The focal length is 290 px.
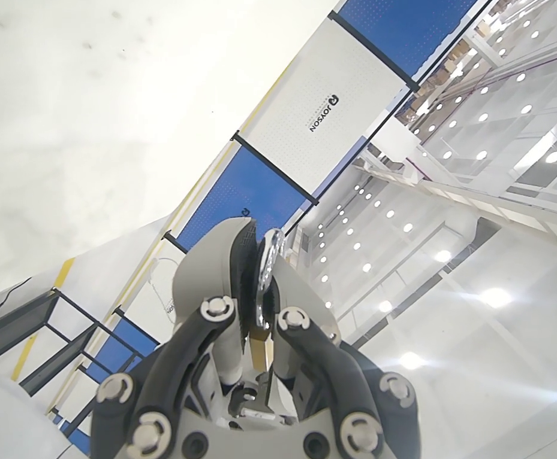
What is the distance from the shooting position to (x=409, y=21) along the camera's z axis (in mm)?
2499

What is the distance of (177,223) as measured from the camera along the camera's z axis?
3.552 m

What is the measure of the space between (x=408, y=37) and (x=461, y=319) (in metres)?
7.078

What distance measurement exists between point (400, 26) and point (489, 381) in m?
7.031

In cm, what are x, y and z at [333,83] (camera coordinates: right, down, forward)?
(50.9, -135.1, 275.0)

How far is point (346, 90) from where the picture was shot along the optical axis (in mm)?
2745

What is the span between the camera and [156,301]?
4.130 m

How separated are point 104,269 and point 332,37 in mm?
3039

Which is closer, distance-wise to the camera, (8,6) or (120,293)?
(8,6)

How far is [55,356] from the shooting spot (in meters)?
1.671

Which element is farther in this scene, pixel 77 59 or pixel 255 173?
pixel 255 173

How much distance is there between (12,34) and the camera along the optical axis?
12.4 centimetres

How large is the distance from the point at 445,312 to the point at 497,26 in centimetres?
1045.8

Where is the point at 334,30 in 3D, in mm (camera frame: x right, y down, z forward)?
(494, -1765, 2630)

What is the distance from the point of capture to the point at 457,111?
11.134 m

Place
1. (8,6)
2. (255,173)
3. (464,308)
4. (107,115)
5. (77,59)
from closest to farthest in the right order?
(8,6) < (77,59) < (107,115) < (255,173) < (464,308)

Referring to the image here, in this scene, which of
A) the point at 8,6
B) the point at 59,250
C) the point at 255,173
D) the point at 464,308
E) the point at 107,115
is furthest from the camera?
the point at 464,308

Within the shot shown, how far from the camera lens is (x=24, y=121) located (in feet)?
0.543

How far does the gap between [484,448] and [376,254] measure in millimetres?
6233

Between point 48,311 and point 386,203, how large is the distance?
37.308ft

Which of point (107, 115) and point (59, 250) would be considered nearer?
point (107, 115)

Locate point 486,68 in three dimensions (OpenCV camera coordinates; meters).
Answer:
(7.502, -5.817, 10.607)

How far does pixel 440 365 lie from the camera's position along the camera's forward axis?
22.860 feet
